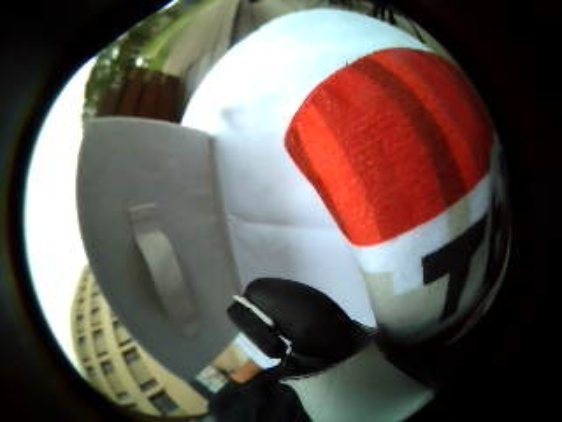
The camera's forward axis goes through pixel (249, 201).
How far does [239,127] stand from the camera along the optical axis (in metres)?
0.163

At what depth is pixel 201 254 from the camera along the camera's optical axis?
0.463 feet

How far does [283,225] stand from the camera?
0.483ft

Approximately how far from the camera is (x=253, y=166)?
0.520 feet

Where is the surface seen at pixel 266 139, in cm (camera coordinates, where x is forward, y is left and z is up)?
(14.5, -1.8, 7.0)

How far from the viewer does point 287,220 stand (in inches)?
5.66

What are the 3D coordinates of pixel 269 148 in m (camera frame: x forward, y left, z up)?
(0.145, -0.022, 0.060)

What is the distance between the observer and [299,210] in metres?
0.134

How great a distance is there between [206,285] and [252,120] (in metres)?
0.204

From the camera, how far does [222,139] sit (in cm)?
18.3

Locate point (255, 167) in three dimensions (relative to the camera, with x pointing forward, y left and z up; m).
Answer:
(0.158, -0.007, 0.040)

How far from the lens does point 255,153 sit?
0.509 feet

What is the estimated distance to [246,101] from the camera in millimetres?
153
